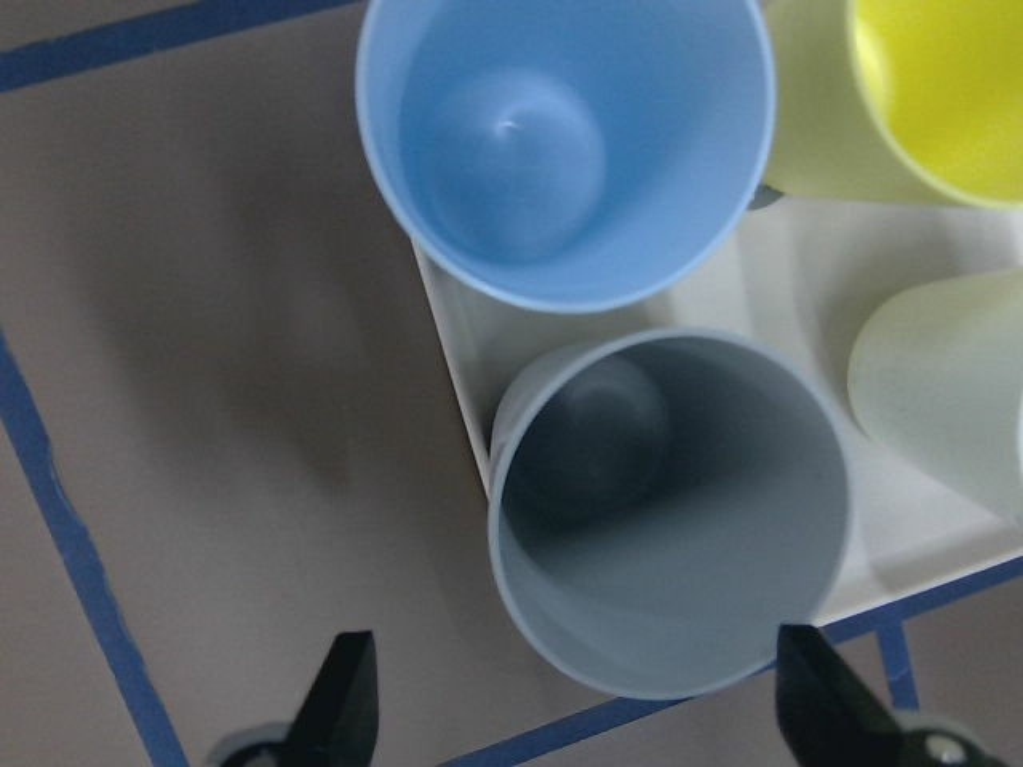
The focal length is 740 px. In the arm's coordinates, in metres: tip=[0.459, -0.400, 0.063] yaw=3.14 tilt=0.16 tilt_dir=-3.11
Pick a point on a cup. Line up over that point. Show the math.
Cup: pixel (566, 151)
Going straight down, the gripper lands at: (573, 652)
Gap right in the image ≈ 0.015 m
Gap up in the image ≈ 0.117 m
Image right, in the arm's axes = (cos(yaw), sin(yaw)) = (cos(3.14), sin(3.14)) = (-1.000, 0.002)
Image up, in the arm's axes = (-sin(yaw), cos(yaw)) = (-0.002, -1.000)
Move = gap right * image right + gap up * image up = 0.015 * (-1.000, 0.002) + 0.117 * (-0.002, -1.000) = (-0.015, -0.117) m
New position = tip + move = (0.459, -0.400) + (-0.015, -0.117) = (0.444, -0.517) m
Length of the move = sqrt((-0.015)^2 + (-0.117)^2) = 0.118 m
Lined up to begin with (within 0.02 m)? 0.118 >= 0.02, so no
